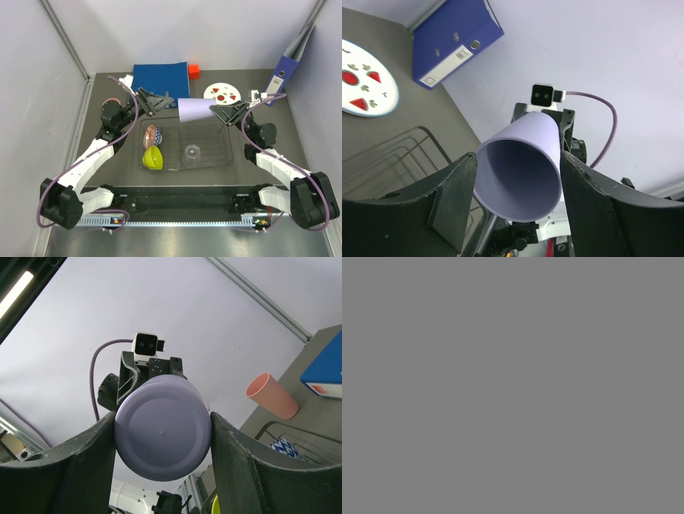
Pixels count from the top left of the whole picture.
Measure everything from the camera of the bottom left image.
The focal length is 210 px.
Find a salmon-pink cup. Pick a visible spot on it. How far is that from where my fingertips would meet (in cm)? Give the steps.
Where the fingertips would meet: at (165, 415), depth ≈ 14.9 cm
Salmon-pink cup: at (272, 396), depth ≈ 55.3 cm
Ahead = object depth - fingertip depth = 55.3 - 14.9 = 40.4 cm
Right of the fingertips ≈ 27.4 cm
Down from the fingertips ≈ 0.4 cm
Straight-line distance = √(ahead² + right² + down²) = √(40.4² + 27.4² + 0.4²) = 48.8 cm
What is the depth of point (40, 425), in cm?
85.4
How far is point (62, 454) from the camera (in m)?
0.075
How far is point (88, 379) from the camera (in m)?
0.842
